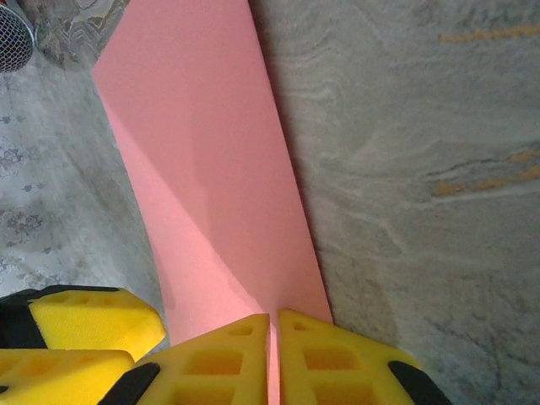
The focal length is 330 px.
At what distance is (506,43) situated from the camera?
4.2 cm

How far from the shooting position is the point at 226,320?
124 mm

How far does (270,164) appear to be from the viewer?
0.082 m

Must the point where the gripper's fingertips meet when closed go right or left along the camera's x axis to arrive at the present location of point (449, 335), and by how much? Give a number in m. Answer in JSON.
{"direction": "right", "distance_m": 0.031}

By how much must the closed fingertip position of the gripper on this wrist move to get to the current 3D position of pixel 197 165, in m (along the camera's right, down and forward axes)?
(-0.025, -0.048, 0.016)

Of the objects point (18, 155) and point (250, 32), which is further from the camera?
point (18, 155)

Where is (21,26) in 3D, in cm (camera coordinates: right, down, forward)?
(-18.3, -12.9, 24.0)

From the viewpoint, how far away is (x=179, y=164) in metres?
0.119

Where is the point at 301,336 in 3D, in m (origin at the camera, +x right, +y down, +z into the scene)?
(0.007, 0.030, 0.075)

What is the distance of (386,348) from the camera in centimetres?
6.8

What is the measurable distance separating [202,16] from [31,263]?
2.135 ft

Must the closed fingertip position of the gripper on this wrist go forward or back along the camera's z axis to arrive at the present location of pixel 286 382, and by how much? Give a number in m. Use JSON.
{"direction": "back", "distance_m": 0.035}

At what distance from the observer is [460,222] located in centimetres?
5.2

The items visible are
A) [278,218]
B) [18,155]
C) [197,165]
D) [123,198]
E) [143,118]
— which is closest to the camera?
[278,218]

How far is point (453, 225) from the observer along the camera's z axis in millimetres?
53

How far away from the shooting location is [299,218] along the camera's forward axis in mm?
79

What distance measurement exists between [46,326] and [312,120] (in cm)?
16.1

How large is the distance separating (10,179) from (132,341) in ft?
1.795

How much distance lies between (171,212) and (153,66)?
56 mm

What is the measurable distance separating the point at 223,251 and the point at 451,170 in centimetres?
7.8

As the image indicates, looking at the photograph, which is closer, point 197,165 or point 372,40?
point 372,40

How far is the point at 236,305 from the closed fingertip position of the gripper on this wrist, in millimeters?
25

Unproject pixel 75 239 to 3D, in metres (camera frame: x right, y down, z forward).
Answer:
(-0.222, 0.041, 0.371)

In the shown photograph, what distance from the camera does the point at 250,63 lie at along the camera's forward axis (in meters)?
0.078

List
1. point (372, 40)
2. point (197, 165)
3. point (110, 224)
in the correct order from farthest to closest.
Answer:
point (110, 224)
point (197, 165)
point (372, 40)

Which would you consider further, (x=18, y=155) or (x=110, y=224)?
(x=18, y=155)
